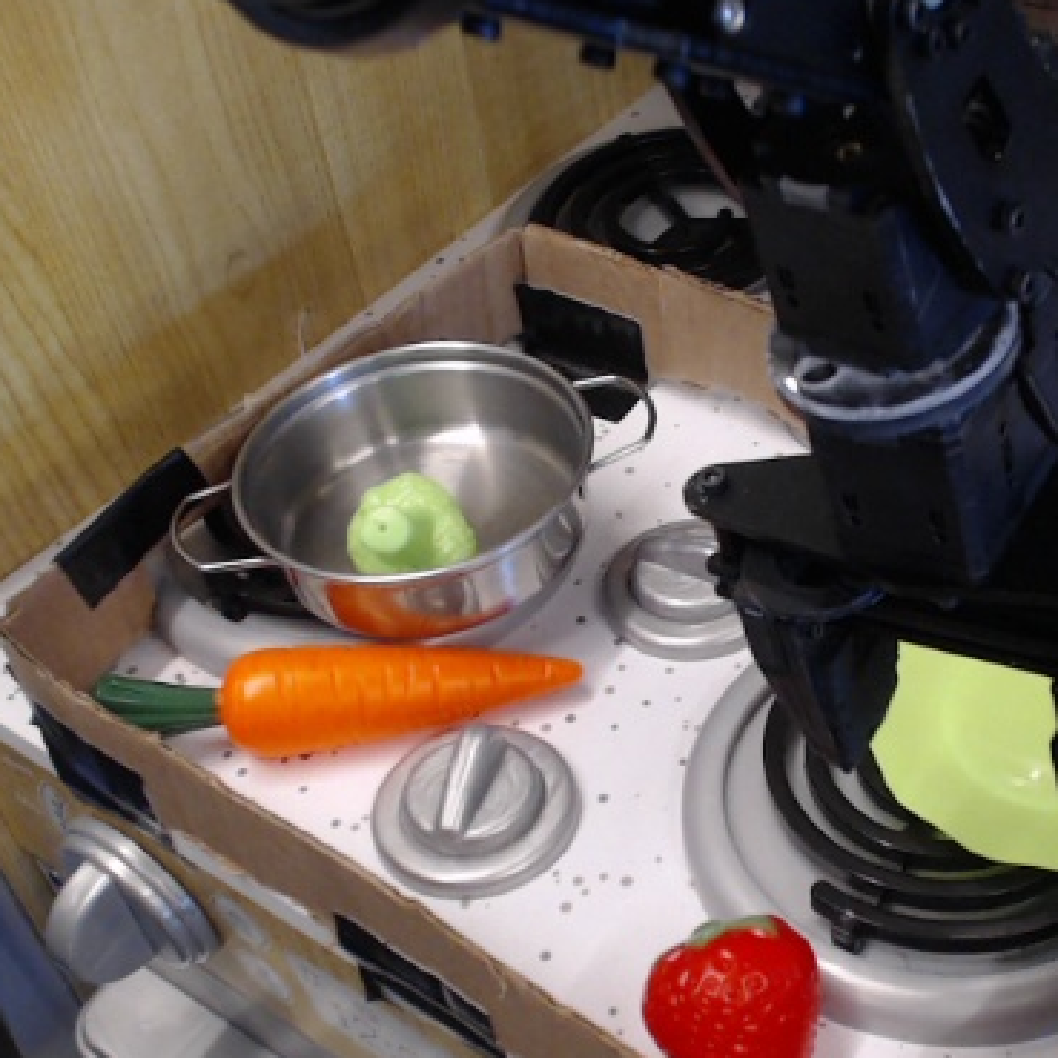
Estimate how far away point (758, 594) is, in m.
0.323
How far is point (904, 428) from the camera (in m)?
0.260
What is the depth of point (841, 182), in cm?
24.0
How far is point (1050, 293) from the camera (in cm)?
28.8
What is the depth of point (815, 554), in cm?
30.7
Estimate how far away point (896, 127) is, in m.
0.246
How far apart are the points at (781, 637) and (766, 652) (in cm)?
0.7
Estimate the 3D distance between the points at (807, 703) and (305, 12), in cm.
19.6
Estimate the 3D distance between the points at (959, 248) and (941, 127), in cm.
2.1
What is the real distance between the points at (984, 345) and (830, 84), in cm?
6.0
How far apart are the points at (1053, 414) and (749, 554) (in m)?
0.063
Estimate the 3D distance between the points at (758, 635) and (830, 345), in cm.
7.8
